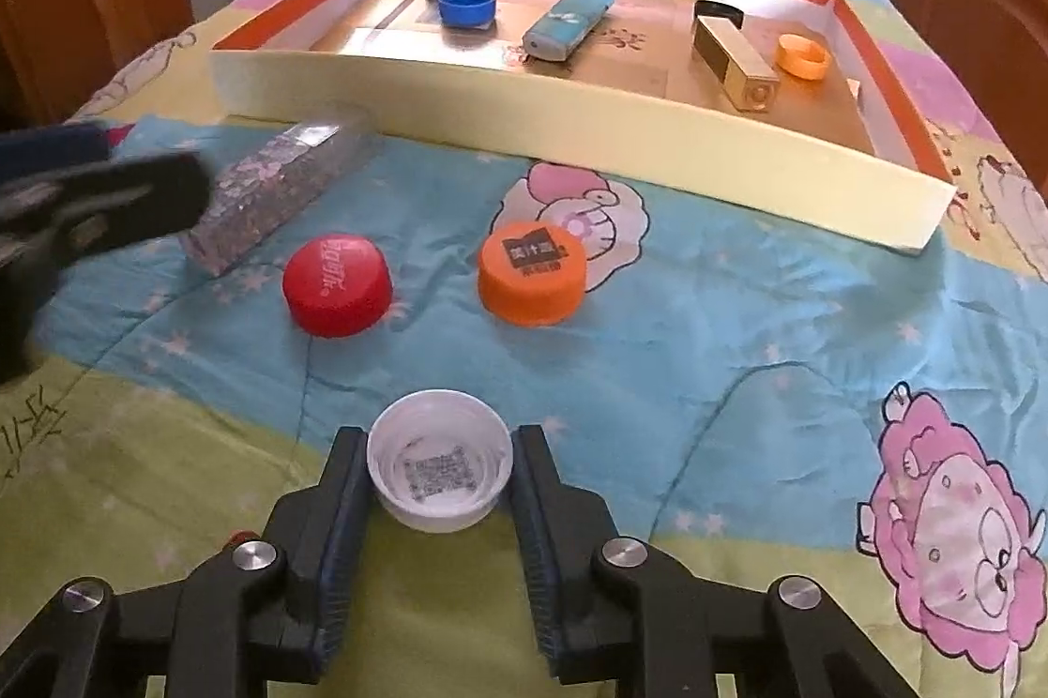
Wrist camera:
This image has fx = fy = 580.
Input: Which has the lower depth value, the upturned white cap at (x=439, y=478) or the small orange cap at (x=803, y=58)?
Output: The upturned white cap.
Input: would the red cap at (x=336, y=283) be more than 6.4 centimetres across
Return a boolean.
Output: False
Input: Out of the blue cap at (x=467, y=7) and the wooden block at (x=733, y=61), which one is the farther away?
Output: The blue cap.
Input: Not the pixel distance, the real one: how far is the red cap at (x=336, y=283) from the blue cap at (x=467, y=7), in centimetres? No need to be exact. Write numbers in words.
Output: Nineteen centimetres.
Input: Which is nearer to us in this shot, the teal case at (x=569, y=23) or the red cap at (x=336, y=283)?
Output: The red cap.
